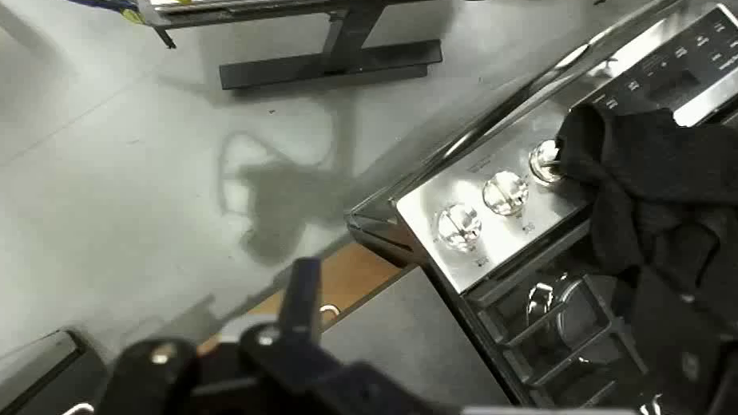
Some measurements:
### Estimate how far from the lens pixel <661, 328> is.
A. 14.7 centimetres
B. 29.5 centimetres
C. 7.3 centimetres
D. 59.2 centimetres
A. 14.7 centimetres

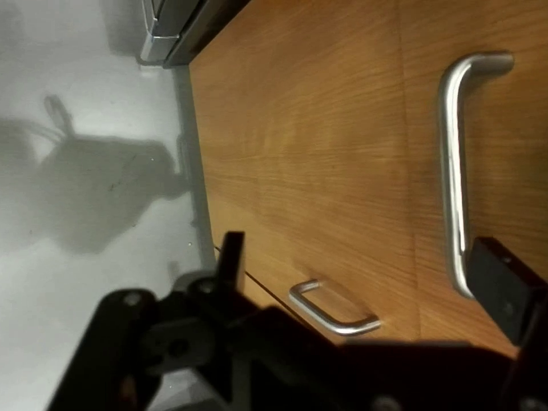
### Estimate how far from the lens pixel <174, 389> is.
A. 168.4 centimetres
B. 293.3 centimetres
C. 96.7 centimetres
C. 96.7 centimetres

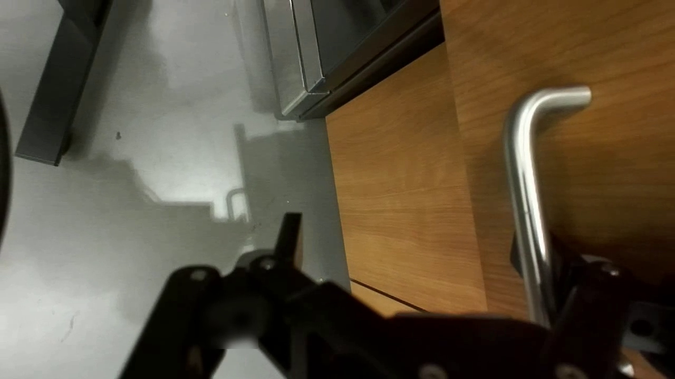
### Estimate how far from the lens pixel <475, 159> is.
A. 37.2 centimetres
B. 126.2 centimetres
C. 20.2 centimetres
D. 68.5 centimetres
C. 20.2 centimetres

